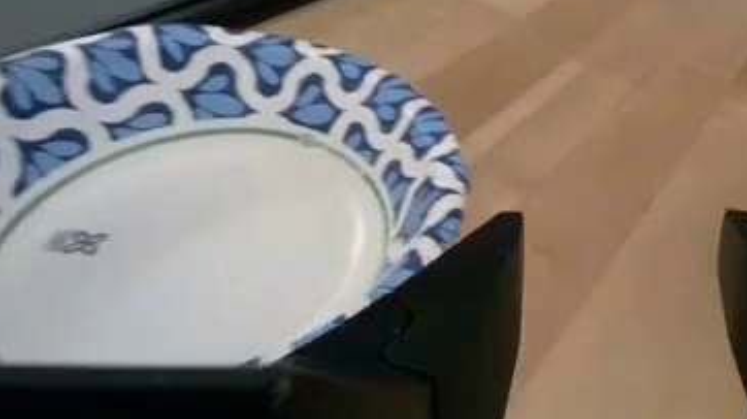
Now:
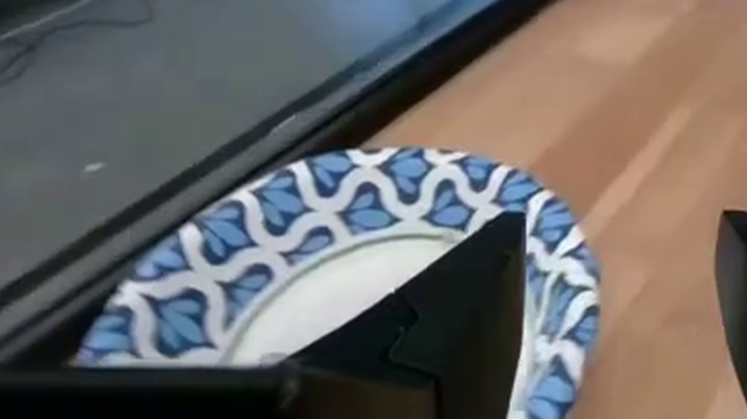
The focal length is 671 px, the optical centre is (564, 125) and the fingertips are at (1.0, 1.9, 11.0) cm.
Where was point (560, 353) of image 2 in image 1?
[416, 249]
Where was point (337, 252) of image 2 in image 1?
[173, 136]
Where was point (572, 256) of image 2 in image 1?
[442, 162]
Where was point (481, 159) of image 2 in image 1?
[357, 59]
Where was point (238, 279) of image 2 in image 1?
[42, 141]
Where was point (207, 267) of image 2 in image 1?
[3, 118]
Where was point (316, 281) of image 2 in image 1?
[142, 163]
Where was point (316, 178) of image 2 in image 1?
[162, 47]
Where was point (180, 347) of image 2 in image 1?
out of view
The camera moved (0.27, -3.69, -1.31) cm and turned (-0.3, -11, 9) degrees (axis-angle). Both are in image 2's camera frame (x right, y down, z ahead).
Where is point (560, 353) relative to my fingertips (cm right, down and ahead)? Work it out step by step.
In image 1: (416, 249)
Lens distortion: small
Corrected for the turn = (416, 249) rotated by (0.3, 11, -9) degrees = (567, 254)
Disparity in y = 254 - 353 = -99 px
Pixels from centre = 254 - 125 = 129 px
Depth = (focal length · move down - pixels from centre · move ahead) / disparity = (671 · (-3.69) - 129 · (-1.31)) / (-99) = (-2475.99 - (-168.99)) / (-99) = -2307 / (-99) = 23.3 cm
Right of the camera = (x - centre x) · depth / focal length = (560 - 564) · 23.3 / 671 = -0.1 cm
Down from the camera = (y - centre y) · depth / focal length = (353 - 125) · 23.3 / 671 = 7.9 cm
From the fingertips = (right, down, depth) - fingertips = (-0.1, 7.9, 23.3) - (1.0, 1.9, 11.0) = (-1.1, 6.0, 12.3) cm
Is that point where the fingertips would close? no
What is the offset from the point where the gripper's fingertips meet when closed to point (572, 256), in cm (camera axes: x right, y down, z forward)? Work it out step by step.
In image 1: (442, 162)
Lens distortion: small
Corrected for the turn = (442, 162) rotated by (0.3, 11, -9) degrees = (579, 166)
Disparity in y = 166 - 256 = -90 px
Pixels from centre = 166 - 125 = 41 px
Depth = (focal length · move down - pixels from centre · move ahead) / disparity = (671 · (-3.69) - 41 · (-1.31)) / (-90) = (-2475.99 - (-53.71)) / (-90) = -2422.28 / (-90) = 26.9 cm
Right of the camera = (x - centre x) · depth / focal length = (572 - 564) · 26.9 / 671 = 0.3 cm
Down from the camera = (y - centre y) · depth / focal length = (256 - 125) · 26.9 / 671 = 5.3 cm
From the fingertips = (right, down, depth) - fingertips = (0.3, 5.3, 26.9) - (1.0, 1.9, 11.0) = (-0.7, 3.4, 15.9) cm
Is that point where the fingertips would close? no
